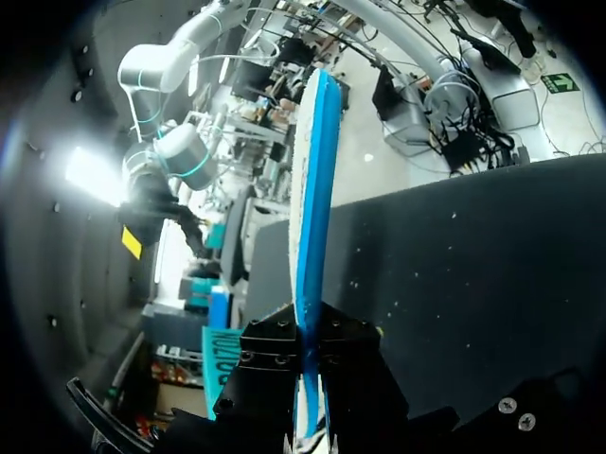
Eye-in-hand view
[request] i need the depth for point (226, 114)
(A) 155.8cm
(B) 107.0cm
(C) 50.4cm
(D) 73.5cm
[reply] (A)
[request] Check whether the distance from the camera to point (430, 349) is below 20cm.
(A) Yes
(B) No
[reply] (A)
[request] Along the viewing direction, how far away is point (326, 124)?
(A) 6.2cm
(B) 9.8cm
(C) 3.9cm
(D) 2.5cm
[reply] (A)
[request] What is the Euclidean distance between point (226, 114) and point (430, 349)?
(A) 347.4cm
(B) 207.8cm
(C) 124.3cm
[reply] (B)
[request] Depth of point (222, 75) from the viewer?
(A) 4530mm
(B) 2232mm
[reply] (A)
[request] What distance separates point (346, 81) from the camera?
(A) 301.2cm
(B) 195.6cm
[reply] (B)
